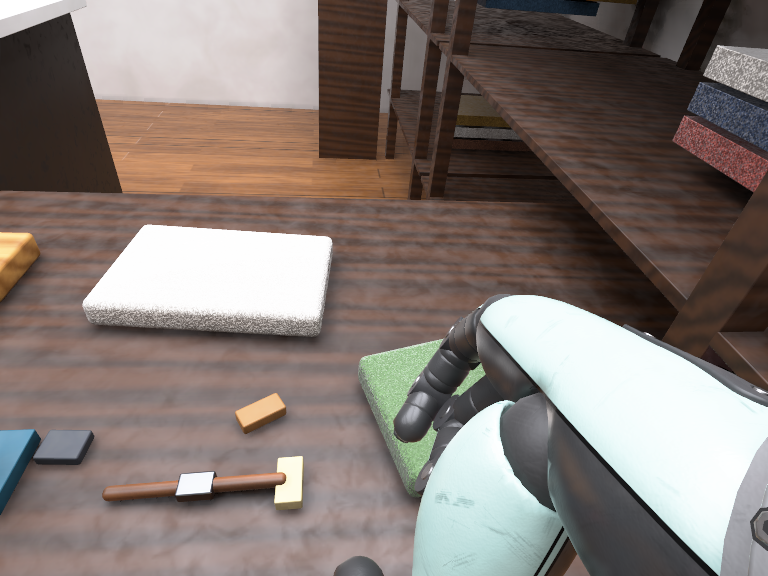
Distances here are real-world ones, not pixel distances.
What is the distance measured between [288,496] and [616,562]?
516 mm

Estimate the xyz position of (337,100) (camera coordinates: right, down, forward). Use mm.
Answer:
(-301, -1215, 3003)

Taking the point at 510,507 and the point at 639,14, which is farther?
the point at 639,14

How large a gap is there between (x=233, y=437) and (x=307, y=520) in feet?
0.481

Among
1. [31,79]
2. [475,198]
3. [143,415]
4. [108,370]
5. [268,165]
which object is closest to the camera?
[143,415]

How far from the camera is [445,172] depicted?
6.219 ft

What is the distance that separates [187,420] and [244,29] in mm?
3809

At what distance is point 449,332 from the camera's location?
18.4 cm

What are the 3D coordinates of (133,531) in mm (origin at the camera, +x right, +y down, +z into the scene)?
(-266, 259, 493)

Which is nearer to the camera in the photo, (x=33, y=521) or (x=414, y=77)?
(x=33, y=521)

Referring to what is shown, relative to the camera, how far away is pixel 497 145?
93.79 inches

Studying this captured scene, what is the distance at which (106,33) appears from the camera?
3532 mm

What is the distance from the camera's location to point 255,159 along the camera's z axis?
312.6cm

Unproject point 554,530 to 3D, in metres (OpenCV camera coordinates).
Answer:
(0.029, 0.042, 0.079)

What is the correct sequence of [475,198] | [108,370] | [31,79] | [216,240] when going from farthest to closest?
1. [475,198]
2. [31,79]
3. [216,240]
4. [108,370]

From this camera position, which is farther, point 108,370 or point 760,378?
point 108,370

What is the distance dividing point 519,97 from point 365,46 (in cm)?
190.4

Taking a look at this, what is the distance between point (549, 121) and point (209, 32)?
343.5 centimetres

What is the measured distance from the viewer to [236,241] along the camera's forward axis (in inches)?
33.52

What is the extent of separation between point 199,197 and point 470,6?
1.116m

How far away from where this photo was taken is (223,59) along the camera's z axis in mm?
3725

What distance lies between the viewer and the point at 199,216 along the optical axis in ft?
3.298

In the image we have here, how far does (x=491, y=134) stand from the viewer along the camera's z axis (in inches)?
92.22
